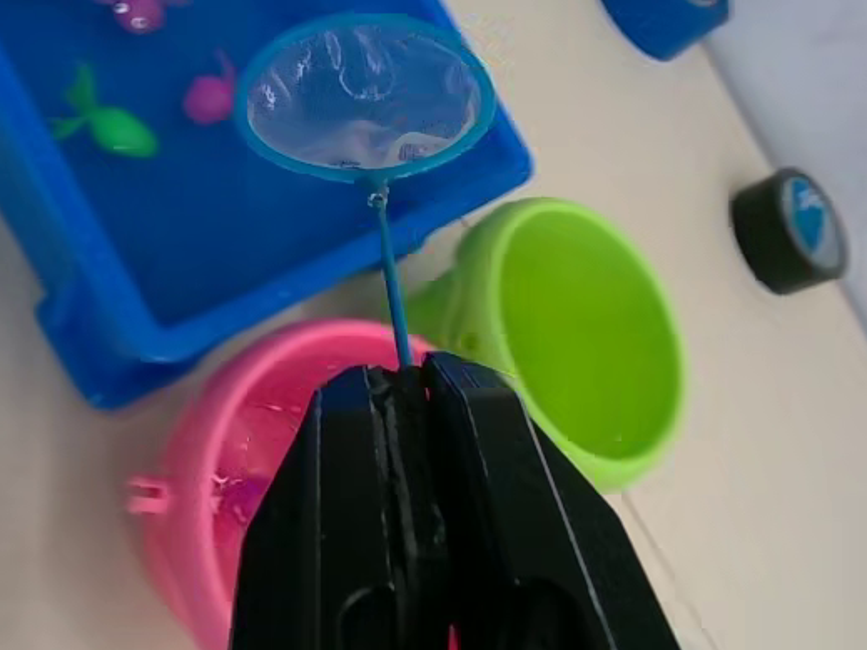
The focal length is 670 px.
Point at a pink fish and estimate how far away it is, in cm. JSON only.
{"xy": [141, 9], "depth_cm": 26.3}
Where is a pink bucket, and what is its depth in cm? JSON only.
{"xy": [199, 473], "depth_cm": 17.6}
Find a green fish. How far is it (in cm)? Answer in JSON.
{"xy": [117, 131], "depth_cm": 24.3}
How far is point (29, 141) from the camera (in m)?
0.183
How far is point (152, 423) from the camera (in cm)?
23.9
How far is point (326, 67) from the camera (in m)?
0.200
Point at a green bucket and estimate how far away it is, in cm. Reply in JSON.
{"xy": [593, 353], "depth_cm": 30.3}
